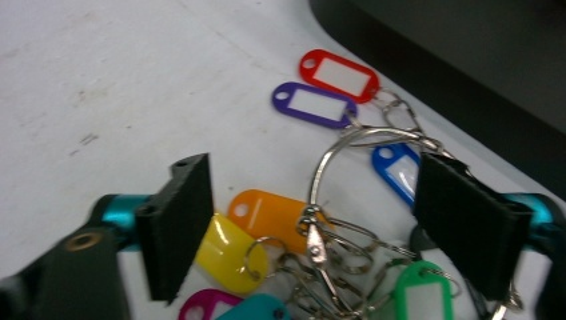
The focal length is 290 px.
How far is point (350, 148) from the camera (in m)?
0.148
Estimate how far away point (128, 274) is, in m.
0.110
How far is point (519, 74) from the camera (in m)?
0.168
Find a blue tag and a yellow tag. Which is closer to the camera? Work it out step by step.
Blue tag: at (399, 172), depth ≈ 14.0 cm
Yellow tag: at (230, 258), depth ≈ 11.9 cm
Depths: 11.9 < 14.0
Closer to the camera: yellow tag
